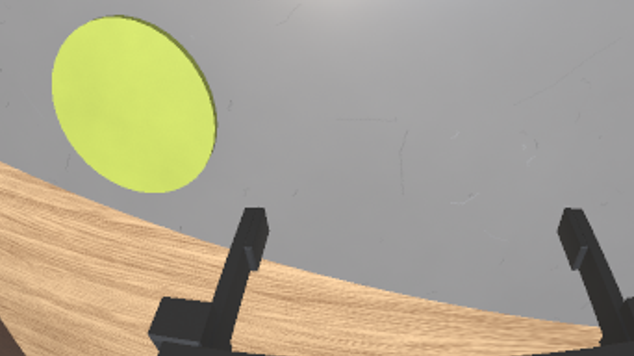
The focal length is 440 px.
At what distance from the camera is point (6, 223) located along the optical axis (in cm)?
29.0

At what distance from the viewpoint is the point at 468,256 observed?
238 millimetres

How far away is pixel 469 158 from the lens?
7.92 inches

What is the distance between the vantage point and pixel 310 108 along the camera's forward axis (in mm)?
198

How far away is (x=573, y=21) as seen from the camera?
6.10 inches

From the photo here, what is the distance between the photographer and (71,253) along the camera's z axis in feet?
0.959

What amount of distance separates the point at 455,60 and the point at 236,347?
0.266 metres

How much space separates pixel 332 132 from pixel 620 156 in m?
0.148

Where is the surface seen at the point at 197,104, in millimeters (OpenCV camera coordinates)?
(-56, -33, 200)

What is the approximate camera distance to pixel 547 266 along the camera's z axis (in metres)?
0.236

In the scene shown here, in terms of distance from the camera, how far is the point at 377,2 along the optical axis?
0.166 metres

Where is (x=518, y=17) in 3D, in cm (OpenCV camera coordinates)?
(8.2, -6.6, 15.9)

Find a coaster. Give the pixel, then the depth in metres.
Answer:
[134, 104], 0.205 metres
